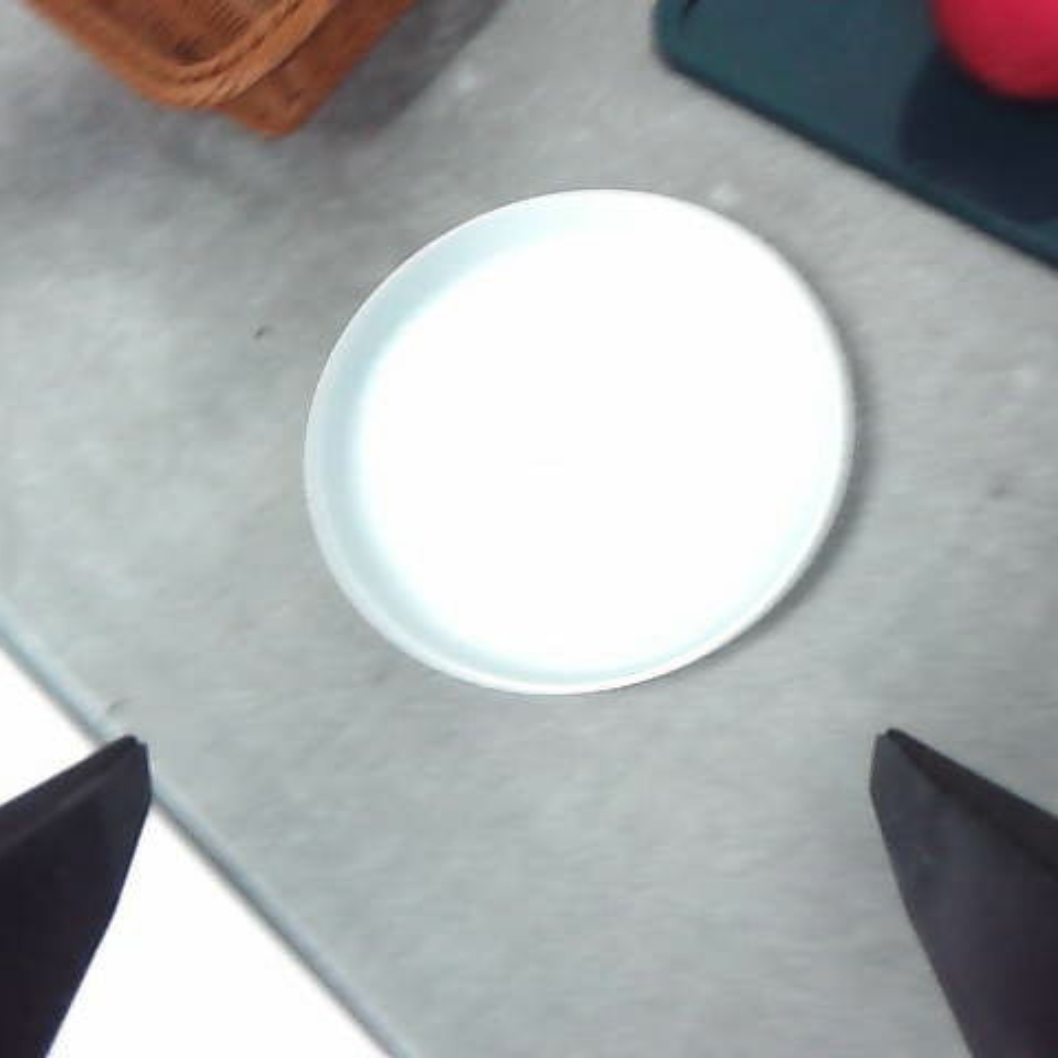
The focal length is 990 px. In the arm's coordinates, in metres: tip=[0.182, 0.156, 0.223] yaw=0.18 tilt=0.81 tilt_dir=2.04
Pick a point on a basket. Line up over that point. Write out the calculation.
Basket: pixel (241, 47)
Going straight down, the gripper lands at: (692, 872)
Gap right in the image ≈ -0.142 m
Gap up in the image ≈ 0.287 m
Image right, in the arm's axes = (cos(yaw), sin(yaw)) = (cos(0.18), sin(0.18)) = (0.984, 0.179)
Image up, in the arm's axes = (-sin(yaw), cos(yaw)) = (-0.179, 0.984)
Move = gap right * image right + gap up * image up = -0.142 * (0.984, 0.179) + 0.287 * (-0.179, 0.984) = (-0.191, 0.257) m
New position = tip + move = (0.182, 0.156) + (-0.191, 0.257) = (-0.009, 0.413) m
Length of the move = sqrt((-0.191)^2 + 0.257^2) = 0.320 m
Already lined up (within 0.02 m)? 0.320 >= 0.02, so no
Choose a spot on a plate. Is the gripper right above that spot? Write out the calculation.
Plate: pixel (578, 439)
Going straight down, the gripper lands at: (692, 872)
Gap right in the image ≈ -0.030 m
Gap up in the image ≈ 0.145 m
Image right, in the arm's axes = (cos(yaw), sin(yaw)) = (cos(0.18), sin(0.18)) = (0.984, 0.179)
Image up, in the arm's axes = (-sin(yaw), cos(yaw)) = (-0.179, 0.984)
Move = gap right * image right + gap up * image up = -0.030 * (0.984, 0.179) + 0.145 * (-0.179, 0.984) = (-0.055, 0.137) m
New position = tip + move = (0.182, 0.156) + (-0.055, 0.137) = (0.127, 0.293) m
Length of the move = sqrt((-0.055)^2 + 0.137^2) = 0.148 m
Lined up (within 0.02 m)? 0.148 >= 0.02, so no
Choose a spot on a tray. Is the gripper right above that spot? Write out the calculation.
Tray: pixel (935, 133)
Going straight down, the gripper lands at: (692, 872)
Gap right in the image ≈ 0.102 m
Gap up in the image ≈ 0.249 m
Image right, in the arm's axes = (cos(yaw), sin(yaw)) = (cos(0.18), sin(0.18)) = (0.984, 0.179)
Image up, in the arm's axes = (-sin(yaw), cos(yaw)) = (-0.179, 0.984)
Move = gap right * image right + gap up * image up = 0.102 * (0.984, 0.179) + 0.249 * (-0.179, 0.984) = (0.056, 0.263) m
New position = tip + move = (0.182, 0.156) + (0.056, 0.263) = (0.238, 0.419) m
Length of the move = sqrt(0.056^2 + 0.263^2) = 0.269 m
Lined up (within 0.02 m)? 0.269 >= 0.02, so no
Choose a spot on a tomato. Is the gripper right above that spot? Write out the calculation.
Tomato: pixel (1052, 42)
Going straight down, the gripper lands at: (692, 872)
Gap right in the image ≈ 0.133 m
Gap up in the image ≈ 0.244 m
Image right, in the arm's axes = (cos(yaw), sin(yaw)) = (cos(0.18), sin(0.18)) = (0.984, 0.179)
Image up, in the arm's axes = (-sin(yaw), cos(yaw)) = (-0.179, 0.984)
Move = gap right * image right + gap up * image up = 0.133 * (0.984, 0.179) + 0.244 * (-0.179, 0.984) = (0.087, 0.264) m
New position = tip + move = (0.182, 0.156) + (0.087, 0.264) = (0.269, 0.420) m
Length of the move = sqrt(0.087^2 + 0.264^2) = 0.278 m
Lined up (within 0.02 m)? 0.278 >= 0.02, so no
